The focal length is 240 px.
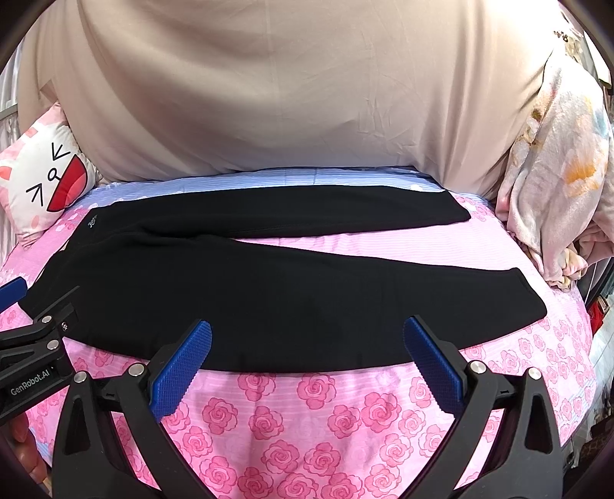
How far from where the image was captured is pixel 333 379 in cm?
19.7

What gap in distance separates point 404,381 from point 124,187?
2.502 feet

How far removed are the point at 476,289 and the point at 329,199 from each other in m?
0.302

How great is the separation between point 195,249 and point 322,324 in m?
0.205

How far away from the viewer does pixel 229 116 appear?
14.94 inches

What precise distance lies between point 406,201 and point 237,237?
1.136ft

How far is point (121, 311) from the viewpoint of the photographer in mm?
219

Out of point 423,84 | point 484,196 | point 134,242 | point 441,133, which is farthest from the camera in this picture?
point 484,196

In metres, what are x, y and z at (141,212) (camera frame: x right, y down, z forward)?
(-0.325, -0.075, 0.378)

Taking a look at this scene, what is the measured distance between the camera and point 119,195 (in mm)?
485

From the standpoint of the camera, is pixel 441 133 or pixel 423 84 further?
pixel 441 133

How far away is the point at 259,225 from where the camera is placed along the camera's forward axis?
0.358 m

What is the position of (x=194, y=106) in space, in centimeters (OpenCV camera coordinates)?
(-21.5, -27.8, 35.5)

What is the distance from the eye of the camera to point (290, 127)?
1.345 feet

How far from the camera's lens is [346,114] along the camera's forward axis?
1.288ft

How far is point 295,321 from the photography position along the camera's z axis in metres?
0.239

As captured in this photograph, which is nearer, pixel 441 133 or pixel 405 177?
pixel 441 133

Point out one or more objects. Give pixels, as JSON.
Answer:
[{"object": "floral blanket", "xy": [557, 180]}]
